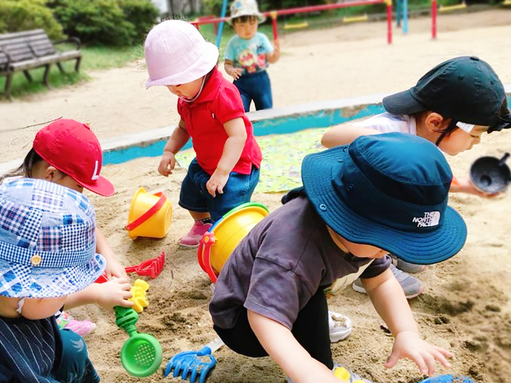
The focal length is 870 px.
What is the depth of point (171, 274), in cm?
218.1
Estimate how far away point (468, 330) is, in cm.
182.1
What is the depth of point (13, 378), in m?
1.412
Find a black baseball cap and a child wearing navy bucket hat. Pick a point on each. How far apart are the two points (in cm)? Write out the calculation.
Black baseball cap: pixel (454, 93), depth: about 170.9 cm
Child wearing navy bucket hat: pixel (333, 256), depth: about 148.4 cm
Gap in the image plane: about 41.7 cm
Depth gap = 170.9 - 148.4 = 22.5 cm
Total distance = sqrt(gap in the image plane^2 + depth gap^2) = sqrt(41.7^2 + 22.5^2) = 47.4 cm
